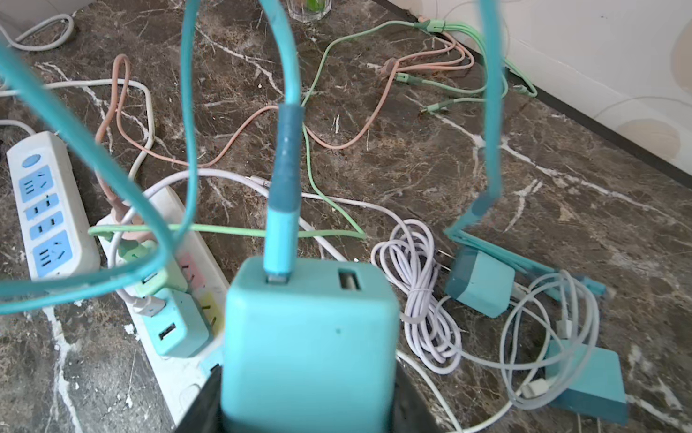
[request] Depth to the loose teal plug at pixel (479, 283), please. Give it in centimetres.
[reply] I'd say 27.9 cm.
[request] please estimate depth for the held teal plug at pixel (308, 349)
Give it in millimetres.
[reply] Estimated at 70 mm.
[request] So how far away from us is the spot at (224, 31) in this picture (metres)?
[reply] Close to 0.435 m.
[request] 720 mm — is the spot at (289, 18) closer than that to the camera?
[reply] Yep
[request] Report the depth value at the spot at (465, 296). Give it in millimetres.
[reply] It's roughly 282 mm from the lens.
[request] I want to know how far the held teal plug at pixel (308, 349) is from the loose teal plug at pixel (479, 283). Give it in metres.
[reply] It comes to 0.239 m.
